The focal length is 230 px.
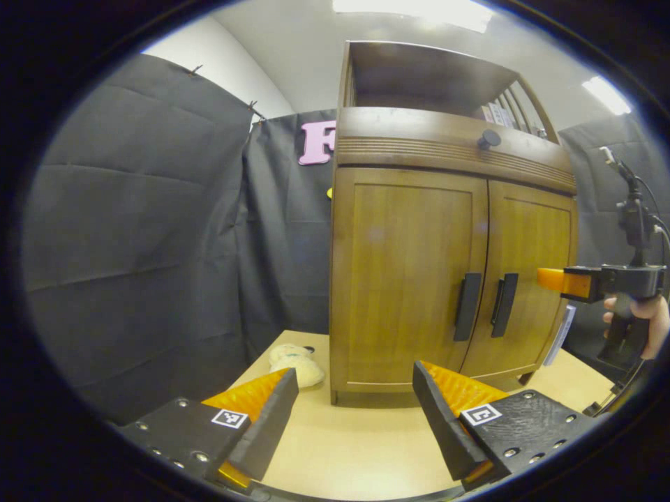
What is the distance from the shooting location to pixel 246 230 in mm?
1181

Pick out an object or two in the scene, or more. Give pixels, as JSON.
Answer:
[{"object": "small plush toy", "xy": [296, 361]}, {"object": "wooden shoe cabinet", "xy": [451, 244]}, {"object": "pale table", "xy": [354, 446]}]

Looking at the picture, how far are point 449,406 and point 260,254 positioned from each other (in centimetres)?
120.0

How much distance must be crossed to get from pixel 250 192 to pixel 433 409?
1.32 m

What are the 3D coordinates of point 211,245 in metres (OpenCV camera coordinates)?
(-0.655, -0.037, 1.051)

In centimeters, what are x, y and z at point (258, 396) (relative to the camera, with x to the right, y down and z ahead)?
(-4.0, 8.3, 8.6)

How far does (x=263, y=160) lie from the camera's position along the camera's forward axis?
3.993 ft

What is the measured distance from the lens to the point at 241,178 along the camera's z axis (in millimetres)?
1255

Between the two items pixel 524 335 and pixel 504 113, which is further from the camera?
pixel 504 113

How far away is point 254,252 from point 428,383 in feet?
3.91

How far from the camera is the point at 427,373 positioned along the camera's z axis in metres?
0.11

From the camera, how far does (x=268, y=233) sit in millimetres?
1160

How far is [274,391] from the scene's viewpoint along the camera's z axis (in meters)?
0.09

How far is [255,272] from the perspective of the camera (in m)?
1.18

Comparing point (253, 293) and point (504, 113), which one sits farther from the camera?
point (253, 293)

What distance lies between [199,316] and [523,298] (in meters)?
1.24

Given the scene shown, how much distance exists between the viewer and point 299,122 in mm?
1181

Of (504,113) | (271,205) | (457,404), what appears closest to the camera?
(457,404)
